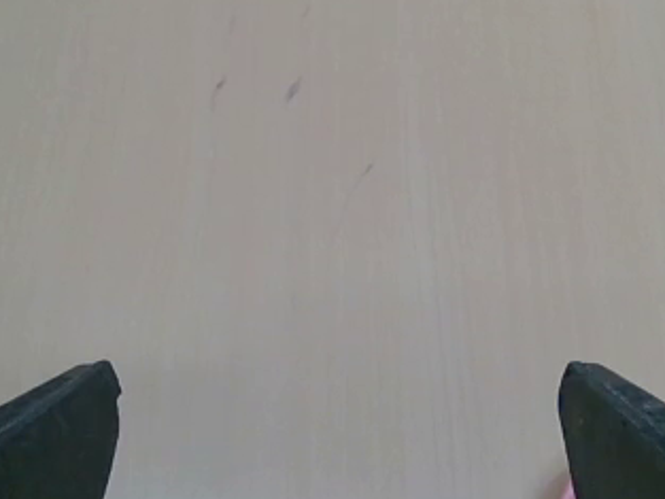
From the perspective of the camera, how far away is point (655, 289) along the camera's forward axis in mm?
346

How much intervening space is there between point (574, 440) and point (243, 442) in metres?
0.18

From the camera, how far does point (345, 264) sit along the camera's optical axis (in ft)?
1.13

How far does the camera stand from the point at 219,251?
13.49 inches

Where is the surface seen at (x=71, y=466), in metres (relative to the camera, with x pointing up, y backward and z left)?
(-0.033, -0.128, 0.040)

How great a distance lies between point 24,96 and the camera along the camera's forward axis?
377mm

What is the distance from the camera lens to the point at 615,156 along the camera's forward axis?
1.249 feet

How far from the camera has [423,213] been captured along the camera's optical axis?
358mm

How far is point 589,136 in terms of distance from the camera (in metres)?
0.39

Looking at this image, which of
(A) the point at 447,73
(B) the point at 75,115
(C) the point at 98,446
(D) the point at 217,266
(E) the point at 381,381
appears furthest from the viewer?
(A) the point at 447,73

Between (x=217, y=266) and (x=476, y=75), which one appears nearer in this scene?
(x=217, y=266)

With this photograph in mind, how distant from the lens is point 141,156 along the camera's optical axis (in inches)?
14.34

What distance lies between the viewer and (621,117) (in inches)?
15.44

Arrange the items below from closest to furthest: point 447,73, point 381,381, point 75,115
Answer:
point 381,381 < point 75,115 < point 447,73

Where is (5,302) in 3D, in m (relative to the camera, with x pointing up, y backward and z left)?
(-0.021, -0.326, 0.126)

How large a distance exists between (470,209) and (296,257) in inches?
3.13

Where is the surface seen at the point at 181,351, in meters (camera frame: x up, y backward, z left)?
(-0.039, -0.320, 0.057)

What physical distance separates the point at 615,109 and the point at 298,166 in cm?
15.6

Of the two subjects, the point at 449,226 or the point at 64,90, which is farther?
the point at 64,90

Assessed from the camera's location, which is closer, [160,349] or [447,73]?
[160,349]

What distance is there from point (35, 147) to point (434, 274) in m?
0.18

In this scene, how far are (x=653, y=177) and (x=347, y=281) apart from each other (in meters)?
0.15
